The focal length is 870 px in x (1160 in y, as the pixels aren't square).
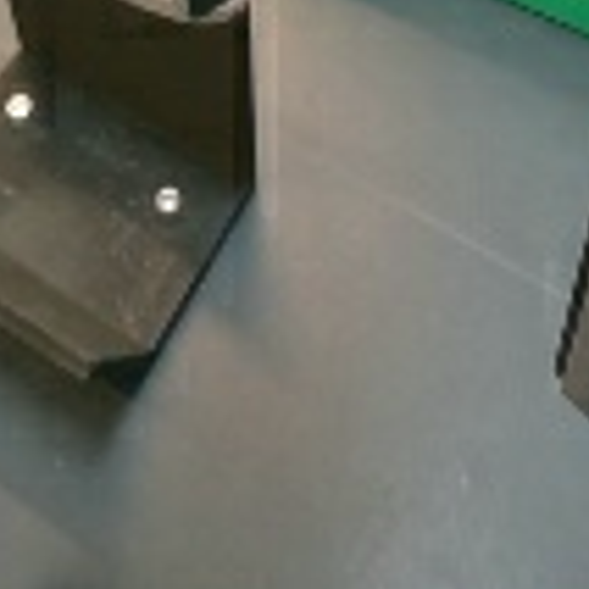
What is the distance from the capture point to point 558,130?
0.381 meters

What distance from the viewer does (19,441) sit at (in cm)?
31.5

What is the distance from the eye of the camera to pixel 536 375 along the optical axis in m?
0.326

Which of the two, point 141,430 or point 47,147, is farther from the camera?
point 47,147

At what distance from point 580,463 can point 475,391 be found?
4.3cm

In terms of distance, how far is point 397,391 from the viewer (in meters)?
0.323

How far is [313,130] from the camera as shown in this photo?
0.381 meters

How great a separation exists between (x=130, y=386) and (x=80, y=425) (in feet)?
0.067

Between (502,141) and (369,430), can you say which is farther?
(502,141)

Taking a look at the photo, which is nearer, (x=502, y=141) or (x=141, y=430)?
(x=141, y=430)

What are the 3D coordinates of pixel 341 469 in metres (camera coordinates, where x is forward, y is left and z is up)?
(0.309, -0.017, -0.047)

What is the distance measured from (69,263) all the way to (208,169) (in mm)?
63

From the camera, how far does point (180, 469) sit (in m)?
0.310

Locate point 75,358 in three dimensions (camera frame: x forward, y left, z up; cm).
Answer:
(28.7, 7.1, -1.6)

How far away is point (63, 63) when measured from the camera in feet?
1.237

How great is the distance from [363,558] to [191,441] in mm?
69

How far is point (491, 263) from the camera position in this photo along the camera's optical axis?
348mm

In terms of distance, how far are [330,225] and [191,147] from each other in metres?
0.062

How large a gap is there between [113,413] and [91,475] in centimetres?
1.9

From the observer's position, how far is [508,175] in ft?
1.212

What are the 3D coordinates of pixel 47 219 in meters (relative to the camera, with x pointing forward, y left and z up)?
(0.350, 0.097, 0.022)
